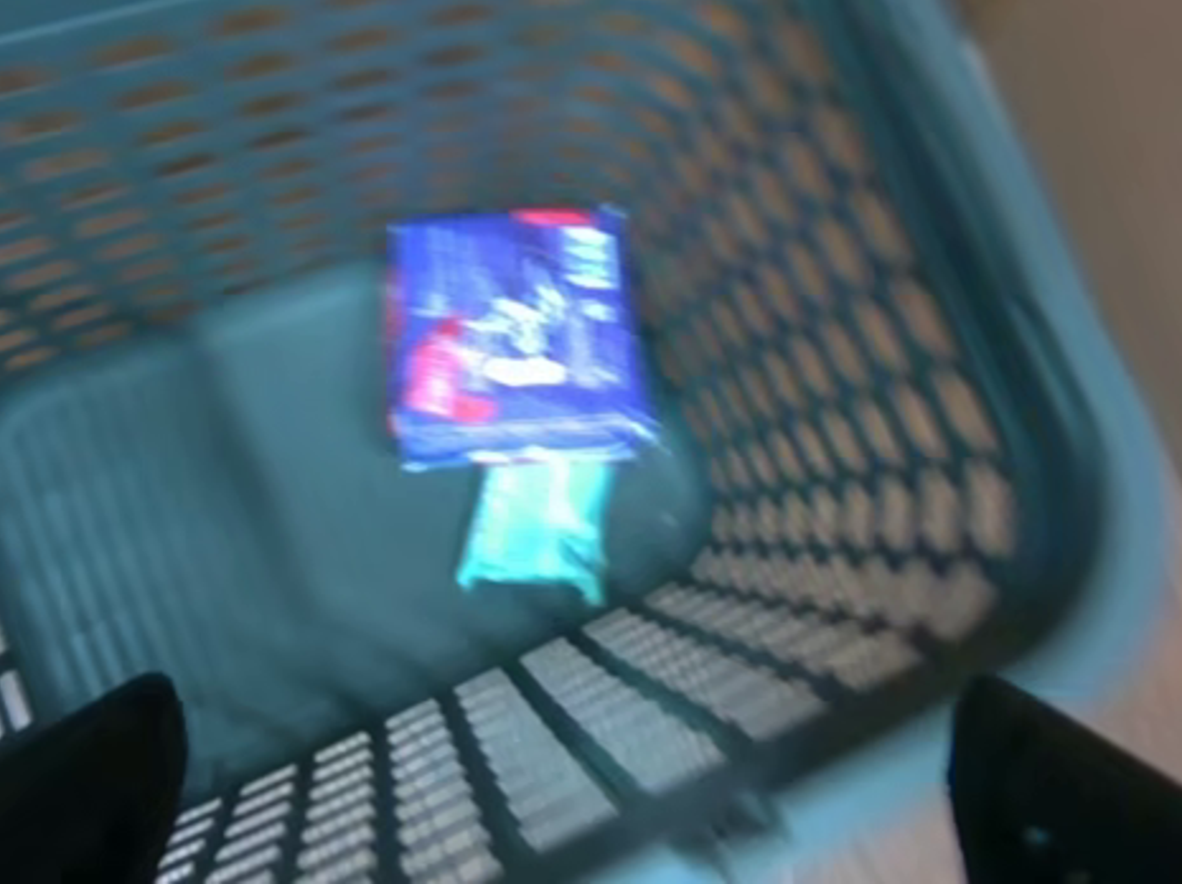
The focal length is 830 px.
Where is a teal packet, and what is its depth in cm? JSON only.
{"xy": [535, 542], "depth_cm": 42.7}
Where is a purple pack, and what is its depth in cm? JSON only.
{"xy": [517, 387], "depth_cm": 38.6}
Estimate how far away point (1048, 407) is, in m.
0.249
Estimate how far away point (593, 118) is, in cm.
38.6
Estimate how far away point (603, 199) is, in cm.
44.4
